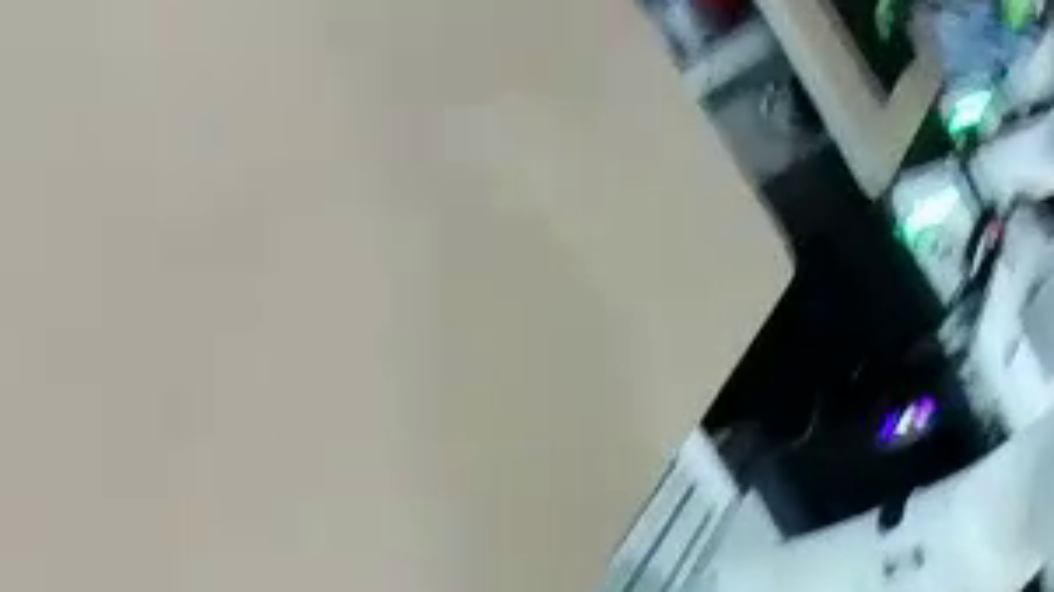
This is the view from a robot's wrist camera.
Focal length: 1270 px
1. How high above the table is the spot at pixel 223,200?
approximately 0.00 m
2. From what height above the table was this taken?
approximately 0.38 m
